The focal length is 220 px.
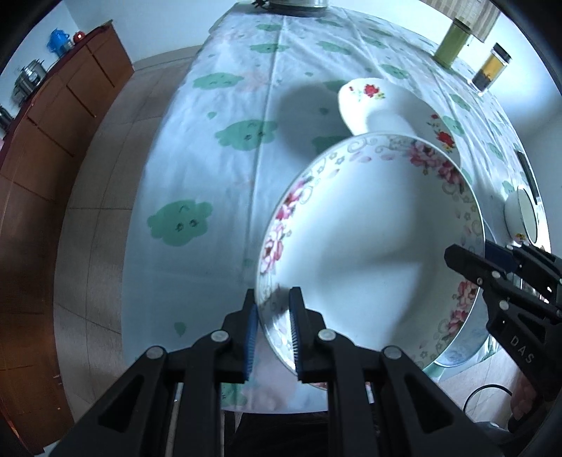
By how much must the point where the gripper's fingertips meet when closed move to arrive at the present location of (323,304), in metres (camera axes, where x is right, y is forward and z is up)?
(0.032, 0.003, -0.007)

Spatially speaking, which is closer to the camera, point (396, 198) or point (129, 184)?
point (396, 198)

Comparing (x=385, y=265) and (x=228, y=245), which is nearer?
(x=385, y=265)

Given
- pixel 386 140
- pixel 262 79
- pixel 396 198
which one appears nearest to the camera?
pixel 386 140

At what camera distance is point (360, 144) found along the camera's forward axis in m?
0.104

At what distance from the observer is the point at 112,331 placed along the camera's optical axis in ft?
2.944

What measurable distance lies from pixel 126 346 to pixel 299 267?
0.195 meters

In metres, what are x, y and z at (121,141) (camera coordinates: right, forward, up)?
(-1.093, 1.125, 0.702)

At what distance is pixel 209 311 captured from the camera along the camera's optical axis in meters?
0.174

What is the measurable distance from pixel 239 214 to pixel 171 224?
68mm

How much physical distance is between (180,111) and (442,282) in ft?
1.088

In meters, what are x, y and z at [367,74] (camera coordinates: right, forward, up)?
(0.150, 0.246, 0.268)

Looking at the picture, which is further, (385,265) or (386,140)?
(385,265)

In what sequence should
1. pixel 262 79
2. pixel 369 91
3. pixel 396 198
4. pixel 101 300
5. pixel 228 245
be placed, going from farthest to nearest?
pixel 101 300, pixel 262 79, pixel 369 91, pixel 228 245, pixel 396 198

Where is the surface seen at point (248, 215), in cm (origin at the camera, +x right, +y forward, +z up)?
(-2.4, 19.2, 2.3)

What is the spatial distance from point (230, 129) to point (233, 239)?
126 mm

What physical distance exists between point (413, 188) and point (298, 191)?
0.282ft

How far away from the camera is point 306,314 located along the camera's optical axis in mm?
92

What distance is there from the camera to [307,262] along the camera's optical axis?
13.0cm

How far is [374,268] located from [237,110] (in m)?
0.223

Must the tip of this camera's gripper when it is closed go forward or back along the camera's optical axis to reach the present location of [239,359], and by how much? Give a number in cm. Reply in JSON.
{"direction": "back", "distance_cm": 6.2}

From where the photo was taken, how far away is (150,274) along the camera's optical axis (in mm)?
179

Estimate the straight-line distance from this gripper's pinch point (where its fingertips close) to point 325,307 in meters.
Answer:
0.035

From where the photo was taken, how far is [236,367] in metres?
0.065

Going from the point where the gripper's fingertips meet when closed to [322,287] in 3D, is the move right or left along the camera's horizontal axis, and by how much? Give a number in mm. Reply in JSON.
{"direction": "right", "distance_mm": 31}

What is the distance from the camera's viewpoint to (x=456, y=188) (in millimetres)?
108

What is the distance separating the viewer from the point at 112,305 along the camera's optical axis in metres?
0.930
